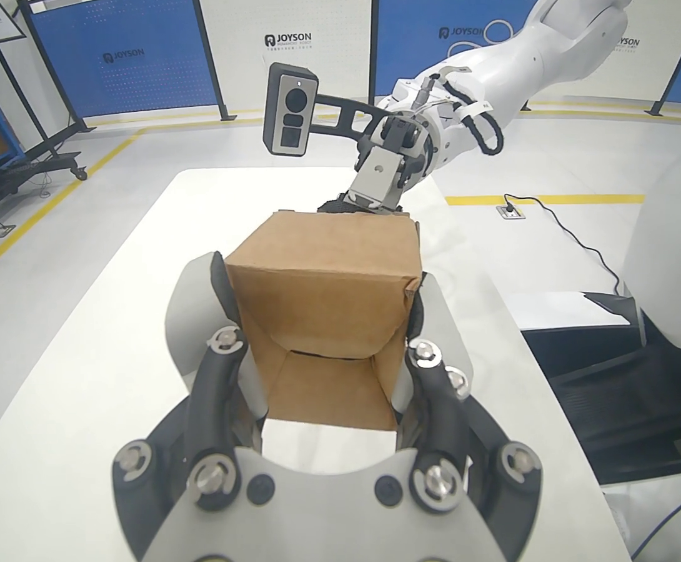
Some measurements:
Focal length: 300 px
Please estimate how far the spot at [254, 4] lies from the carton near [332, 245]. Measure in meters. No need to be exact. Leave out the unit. 3.2
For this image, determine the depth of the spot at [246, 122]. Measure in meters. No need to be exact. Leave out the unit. 2.8
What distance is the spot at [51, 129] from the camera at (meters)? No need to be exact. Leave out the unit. 2.5
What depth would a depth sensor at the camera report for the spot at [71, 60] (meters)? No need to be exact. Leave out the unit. 2.4
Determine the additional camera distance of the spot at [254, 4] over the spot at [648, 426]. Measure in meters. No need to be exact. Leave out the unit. 1.7
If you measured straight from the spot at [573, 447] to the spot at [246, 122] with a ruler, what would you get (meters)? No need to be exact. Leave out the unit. 3.3
